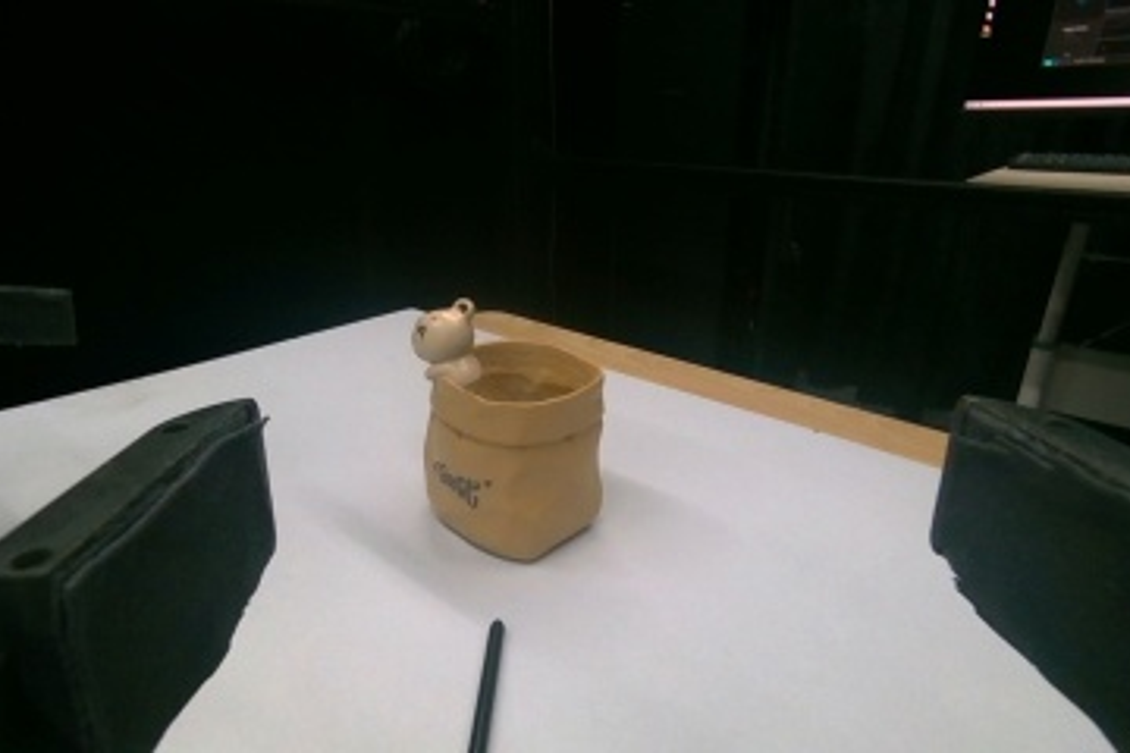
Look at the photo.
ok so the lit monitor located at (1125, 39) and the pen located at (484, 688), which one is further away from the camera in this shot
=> lit monitor
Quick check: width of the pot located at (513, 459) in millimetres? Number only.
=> 77
